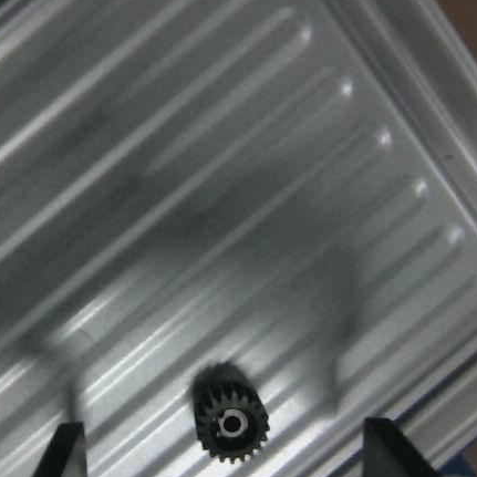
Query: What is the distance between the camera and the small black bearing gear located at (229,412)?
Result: 0.148 meters.
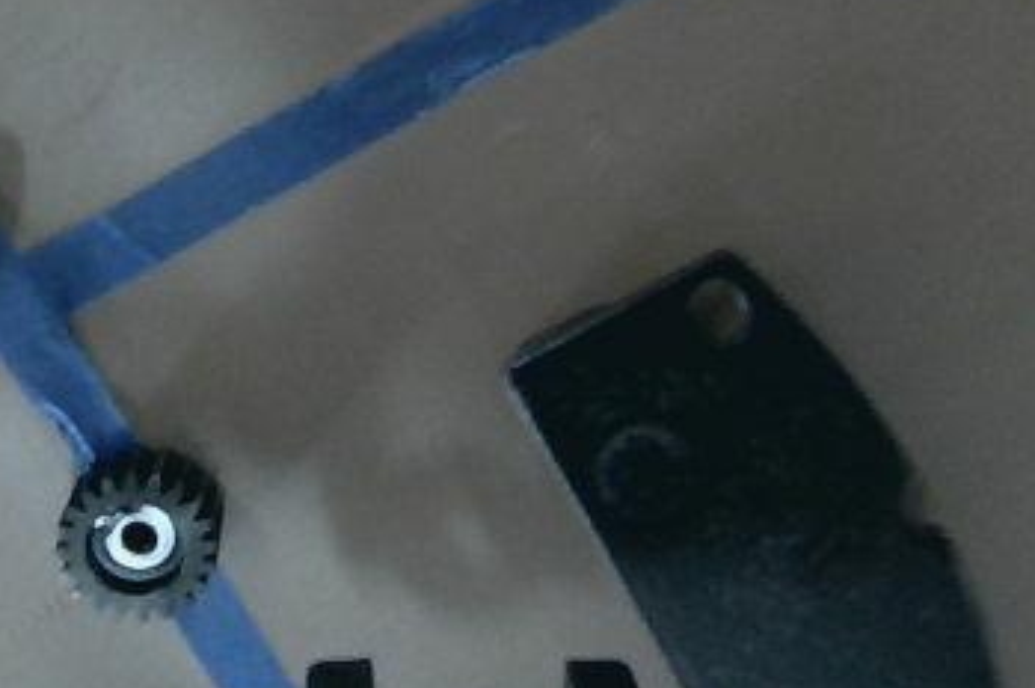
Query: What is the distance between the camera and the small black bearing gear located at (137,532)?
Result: 0.184 meters.
